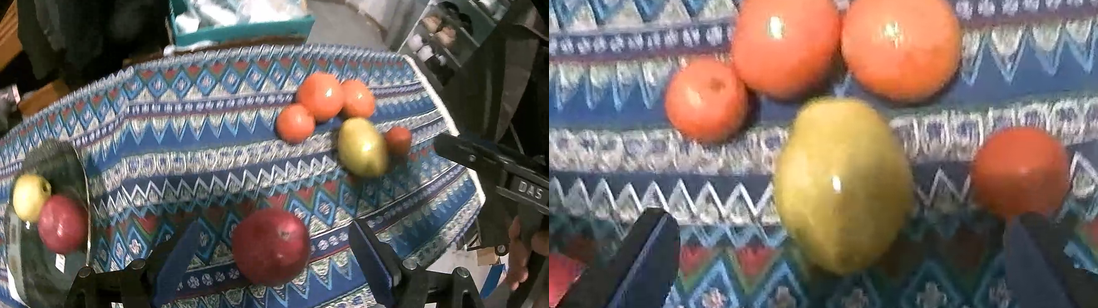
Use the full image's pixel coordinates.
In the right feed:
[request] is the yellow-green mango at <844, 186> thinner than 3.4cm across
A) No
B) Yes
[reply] A
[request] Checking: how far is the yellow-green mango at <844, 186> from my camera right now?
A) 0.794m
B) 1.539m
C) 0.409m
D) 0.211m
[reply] D
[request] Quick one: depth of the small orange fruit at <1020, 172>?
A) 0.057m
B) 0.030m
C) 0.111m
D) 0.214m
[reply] D
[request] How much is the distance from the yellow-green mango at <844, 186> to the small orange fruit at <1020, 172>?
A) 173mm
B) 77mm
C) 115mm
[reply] B
